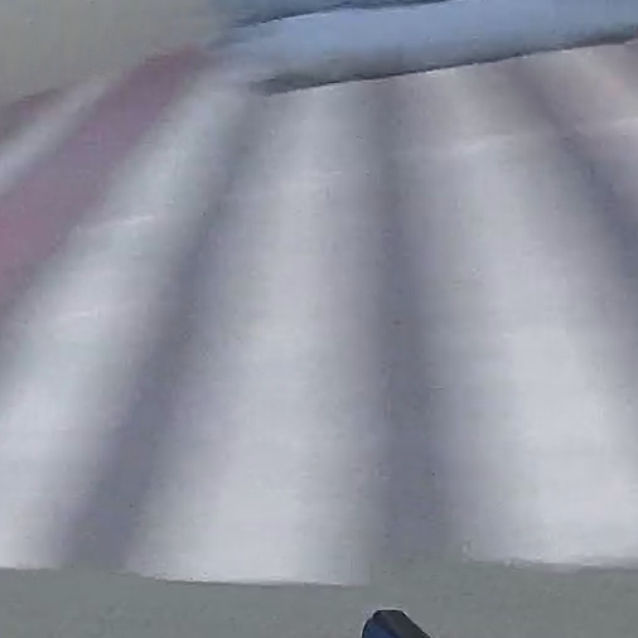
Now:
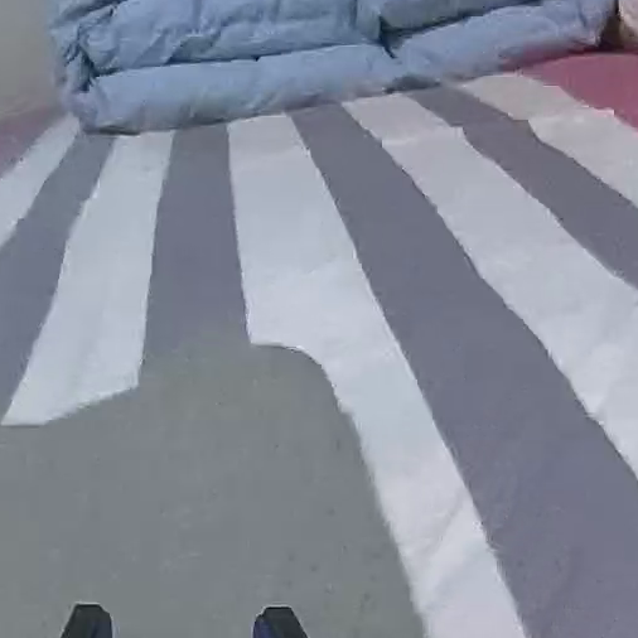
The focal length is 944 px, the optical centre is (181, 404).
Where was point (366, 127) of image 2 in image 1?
[565, 96]
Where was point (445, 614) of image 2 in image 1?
out of view
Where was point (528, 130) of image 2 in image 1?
out of view
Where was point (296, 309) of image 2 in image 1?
[516, 394]
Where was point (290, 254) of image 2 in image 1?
[500, 294]
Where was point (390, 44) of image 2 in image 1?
out of view
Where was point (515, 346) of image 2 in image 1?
out of view
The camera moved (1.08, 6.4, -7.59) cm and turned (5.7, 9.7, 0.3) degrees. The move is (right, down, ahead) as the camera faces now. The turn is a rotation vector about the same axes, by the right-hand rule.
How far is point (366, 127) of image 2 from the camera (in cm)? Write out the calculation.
Same point in image 1: (565, 96)
Lens distortion: too large to triangulate
Depth ≈ 66.1 cm
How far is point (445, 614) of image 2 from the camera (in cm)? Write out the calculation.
Same point in image 1: out of view, so can't triangulate
Depth ≈ 20.5 cm
